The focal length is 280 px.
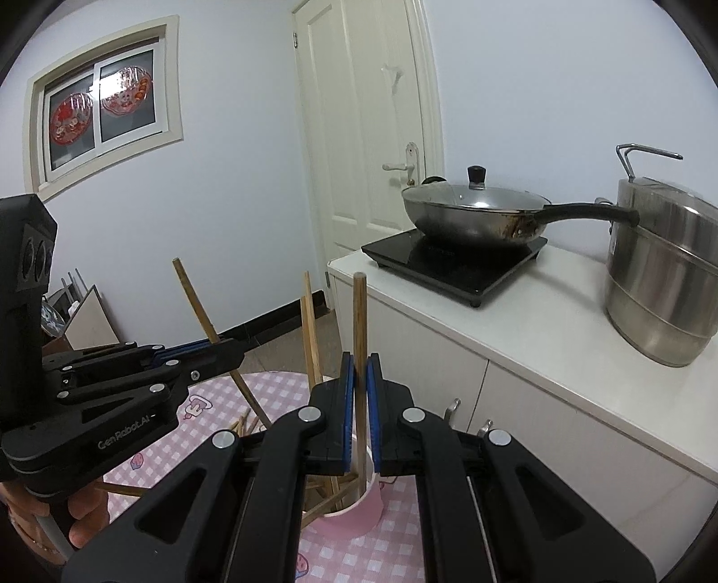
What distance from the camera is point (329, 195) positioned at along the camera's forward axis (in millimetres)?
1435

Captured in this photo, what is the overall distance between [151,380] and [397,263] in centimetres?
44.3

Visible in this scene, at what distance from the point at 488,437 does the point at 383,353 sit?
1.608ft

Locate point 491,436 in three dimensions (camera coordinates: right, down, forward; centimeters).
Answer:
(3.8, 4.1, 6.5)

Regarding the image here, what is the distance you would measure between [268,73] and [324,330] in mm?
1619

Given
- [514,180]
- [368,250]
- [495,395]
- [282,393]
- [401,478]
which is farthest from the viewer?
[514,180]

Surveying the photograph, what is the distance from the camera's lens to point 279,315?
5.835ft

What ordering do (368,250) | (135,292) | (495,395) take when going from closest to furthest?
(495,395) < (368,250) < (135,292)

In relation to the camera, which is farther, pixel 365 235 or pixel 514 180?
pixel 365 235

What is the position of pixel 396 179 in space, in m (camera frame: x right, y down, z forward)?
(0.148, -0.433, 1.004)

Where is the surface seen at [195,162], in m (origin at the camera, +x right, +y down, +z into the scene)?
(-0.856, -0.682, 1.166)

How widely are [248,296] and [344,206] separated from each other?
80.3 centimetres

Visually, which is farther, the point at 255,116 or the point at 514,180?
the point at 255,116

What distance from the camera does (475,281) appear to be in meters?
0.404

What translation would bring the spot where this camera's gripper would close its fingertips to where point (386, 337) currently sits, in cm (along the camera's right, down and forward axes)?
(5.3, 5.1, 39.0)

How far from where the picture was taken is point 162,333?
1345 mm

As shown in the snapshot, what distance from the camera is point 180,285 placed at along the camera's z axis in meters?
1.343

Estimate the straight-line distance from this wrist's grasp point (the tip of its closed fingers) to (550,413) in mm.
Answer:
300

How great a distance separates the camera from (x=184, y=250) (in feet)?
4.249

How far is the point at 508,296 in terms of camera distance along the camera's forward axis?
0.424 meters

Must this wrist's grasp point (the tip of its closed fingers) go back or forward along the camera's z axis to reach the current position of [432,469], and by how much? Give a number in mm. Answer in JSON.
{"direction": "back", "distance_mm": 73}

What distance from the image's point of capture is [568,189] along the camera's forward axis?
51.4cm

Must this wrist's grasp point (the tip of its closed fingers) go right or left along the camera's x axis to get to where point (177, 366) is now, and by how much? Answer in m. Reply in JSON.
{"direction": "left", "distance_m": 0.086}

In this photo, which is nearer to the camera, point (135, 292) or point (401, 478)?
point (401, 478)

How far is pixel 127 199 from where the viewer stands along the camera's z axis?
100.4 centimetres

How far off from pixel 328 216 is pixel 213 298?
2.726 feet

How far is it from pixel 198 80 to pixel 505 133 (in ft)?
4.889
